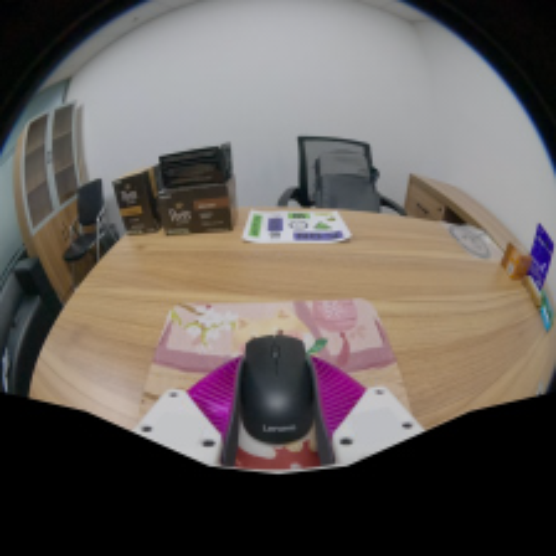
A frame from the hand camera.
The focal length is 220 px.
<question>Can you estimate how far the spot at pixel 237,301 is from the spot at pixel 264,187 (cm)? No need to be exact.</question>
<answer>about 144 cm</answer>
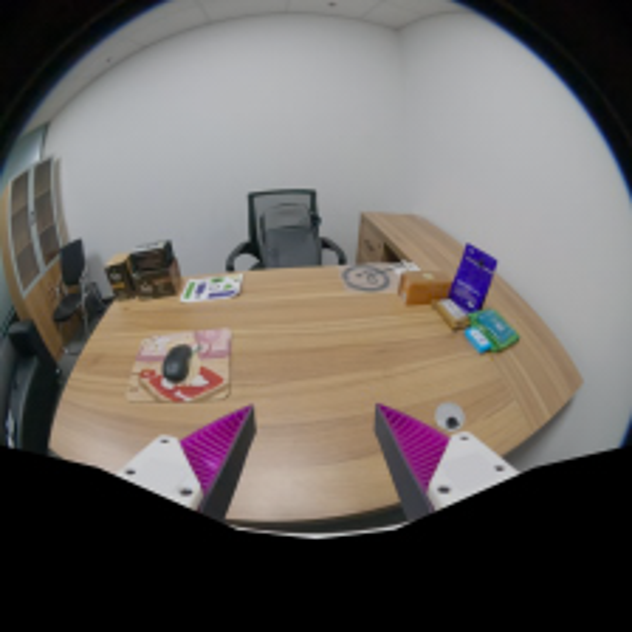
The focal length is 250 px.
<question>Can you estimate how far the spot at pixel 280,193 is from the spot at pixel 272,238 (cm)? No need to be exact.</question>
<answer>about 32 cm</answer>
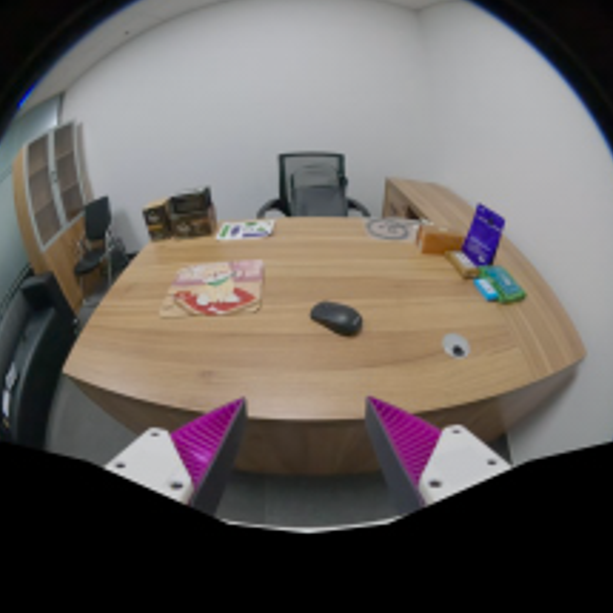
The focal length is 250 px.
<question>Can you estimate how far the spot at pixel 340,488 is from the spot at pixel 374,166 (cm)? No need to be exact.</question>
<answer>about 211 cm</answer>
